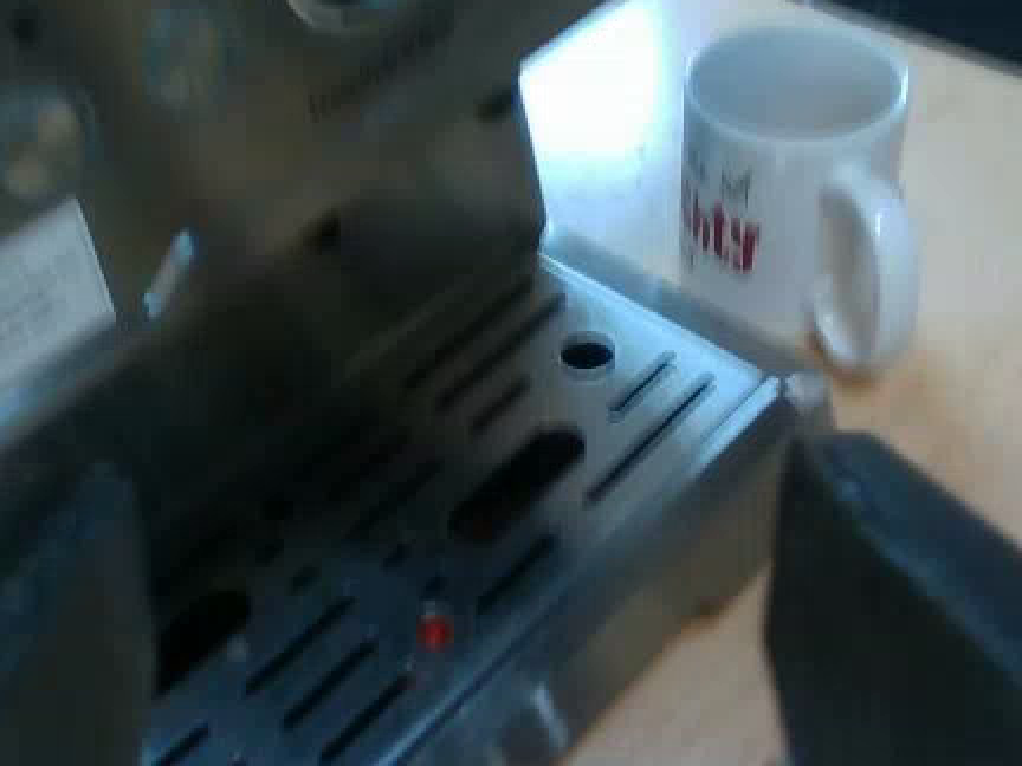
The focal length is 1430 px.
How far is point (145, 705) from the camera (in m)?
0.120
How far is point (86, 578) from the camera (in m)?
0.102
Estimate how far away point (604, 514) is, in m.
0.437
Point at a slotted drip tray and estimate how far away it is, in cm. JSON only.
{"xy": [557, 459], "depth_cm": 45.9}
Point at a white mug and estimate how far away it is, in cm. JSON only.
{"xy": [800, 244], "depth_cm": 52.6}
